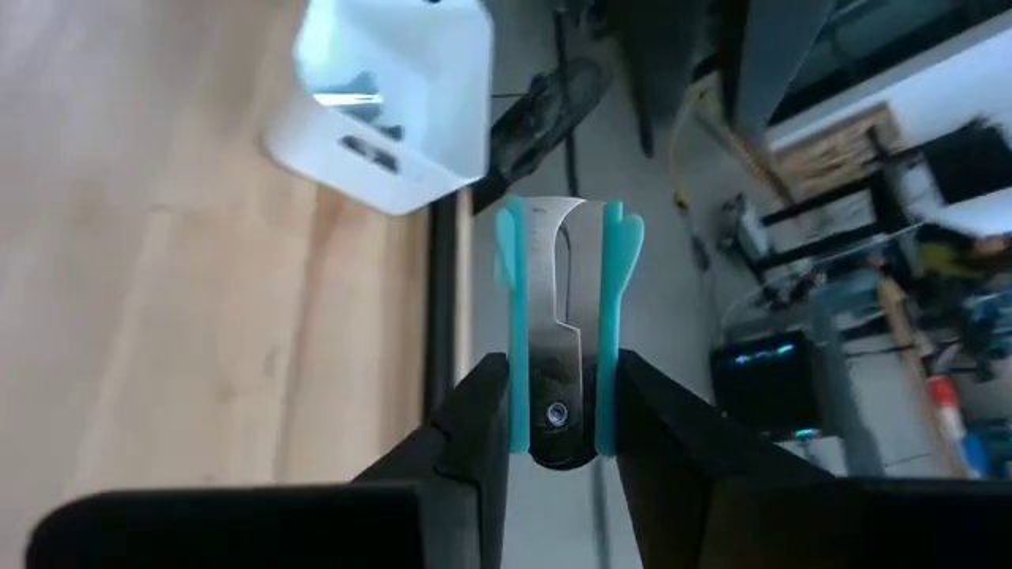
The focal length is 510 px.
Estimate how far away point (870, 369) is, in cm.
271.6
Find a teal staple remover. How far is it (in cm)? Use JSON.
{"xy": [557, 301], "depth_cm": 10.5}
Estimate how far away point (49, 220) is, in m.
0.25
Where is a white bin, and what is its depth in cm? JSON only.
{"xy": [386, 111], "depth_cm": 43.7}
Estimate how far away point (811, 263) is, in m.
3.31
